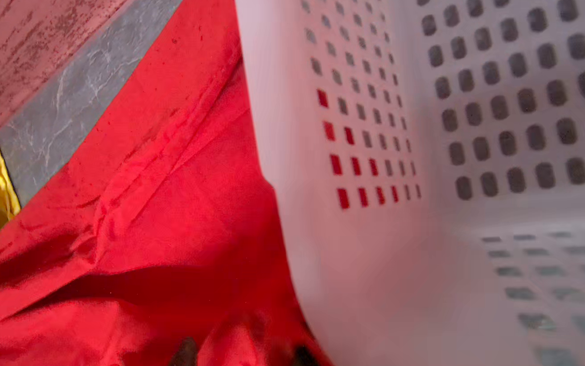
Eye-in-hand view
I want to know how far the surface at (550, 199) is from the surface at (436, 119). [cm]

5.5

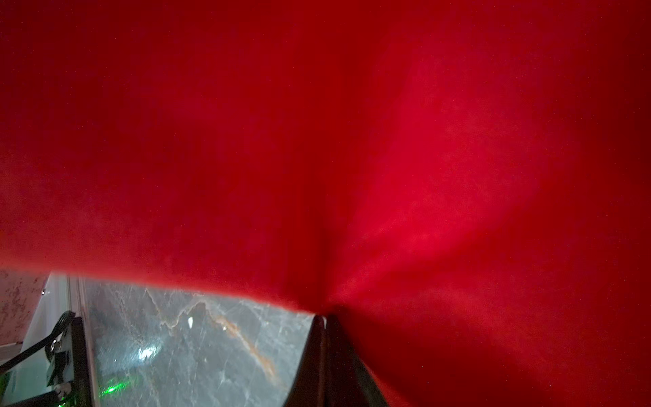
I want to know how far the surface at (178, 381) is from the surface at (282, 367). [cm]

9.7

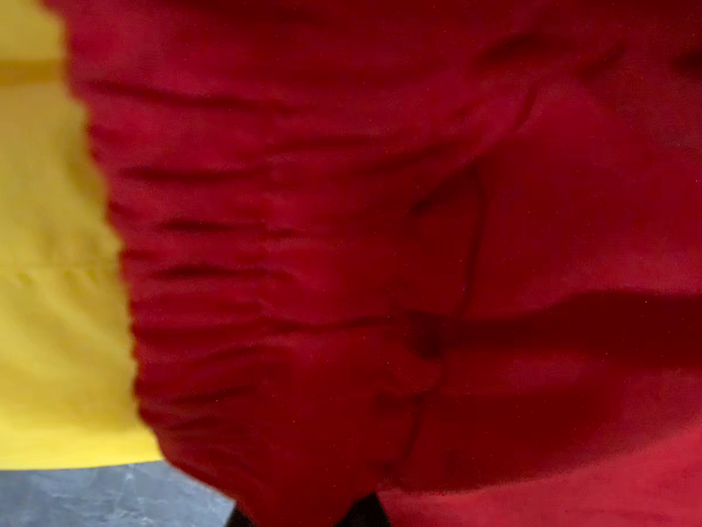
I want to know how far the surface at (247, 511) is from the surface at (99, 234). [cm]

6.4

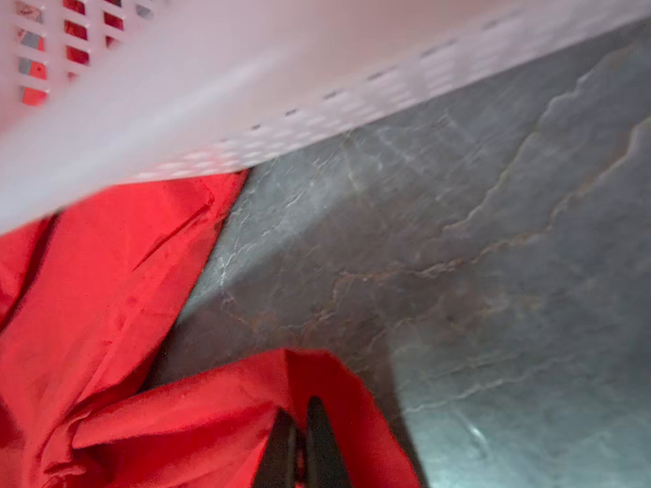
I want to know how far the surface at (203, 424) is from the surface at (564, 320). [cm]

15.0

